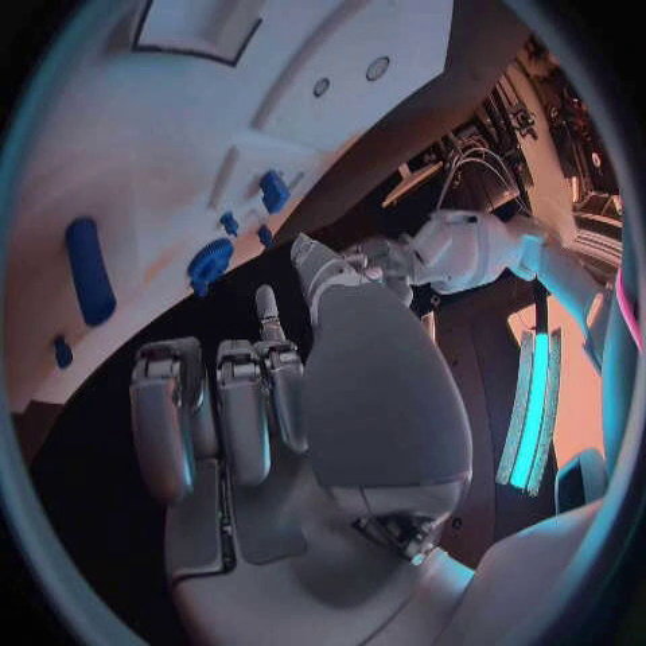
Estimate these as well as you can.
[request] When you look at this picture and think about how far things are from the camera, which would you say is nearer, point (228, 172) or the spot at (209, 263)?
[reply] point (228, 172)
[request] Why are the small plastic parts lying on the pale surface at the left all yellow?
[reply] Those parts are blue, not yellow.
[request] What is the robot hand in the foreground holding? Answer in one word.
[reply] Nothing
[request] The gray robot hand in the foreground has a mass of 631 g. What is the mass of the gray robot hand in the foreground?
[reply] 631 g
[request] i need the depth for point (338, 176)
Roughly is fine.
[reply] 28 centimeters
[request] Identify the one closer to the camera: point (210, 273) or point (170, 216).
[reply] point (170, 216)
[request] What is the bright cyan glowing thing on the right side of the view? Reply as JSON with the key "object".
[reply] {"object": "light strip"}
